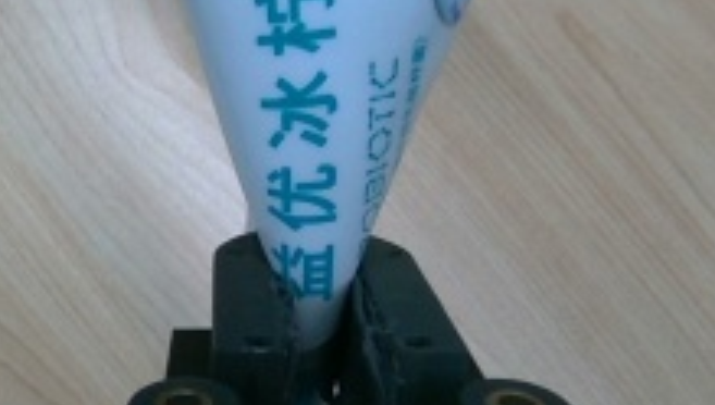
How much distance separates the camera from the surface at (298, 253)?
8.4 cm from the camera.

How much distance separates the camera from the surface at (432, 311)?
8.6 cm from the camera.

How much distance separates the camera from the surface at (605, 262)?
23.7 cm from the camera.

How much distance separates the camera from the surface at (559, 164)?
24.6 cm from the camera.

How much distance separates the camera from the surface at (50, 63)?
23.1 cm from the camera.

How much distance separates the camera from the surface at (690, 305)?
23.7 cm from the camera.

